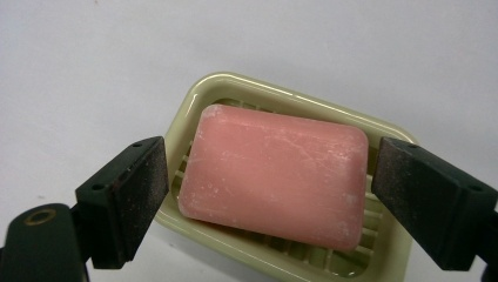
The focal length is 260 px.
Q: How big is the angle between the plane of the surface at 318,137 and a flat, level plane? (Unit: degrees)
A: roughly 2°
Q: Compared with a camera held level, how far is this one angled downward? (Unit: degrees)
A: roughly 72°
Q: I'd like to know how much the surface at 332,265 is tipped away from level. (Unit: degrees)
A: roughly 9°
